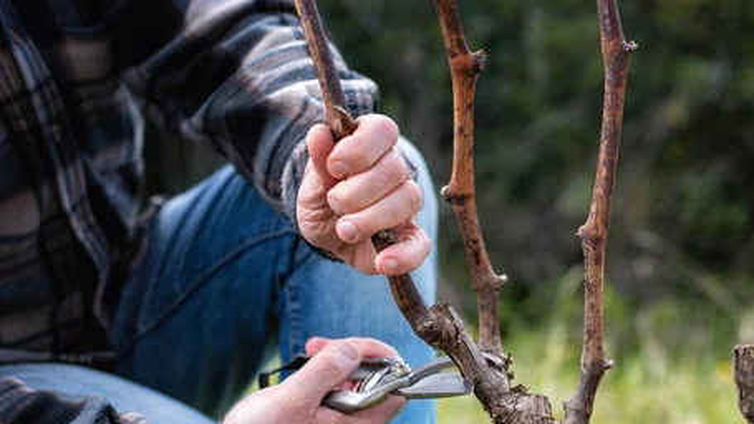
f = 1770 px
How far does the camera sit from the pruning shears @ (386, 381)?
147.1 cm.

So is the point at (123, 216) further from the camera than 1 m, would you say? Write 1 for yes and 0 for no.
1

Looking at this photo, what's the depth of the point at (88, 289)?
183.2 cm.

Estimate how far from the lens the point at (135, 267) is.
192.8 cm.

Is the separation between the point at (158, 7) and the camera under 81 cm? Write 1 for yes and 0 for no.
0

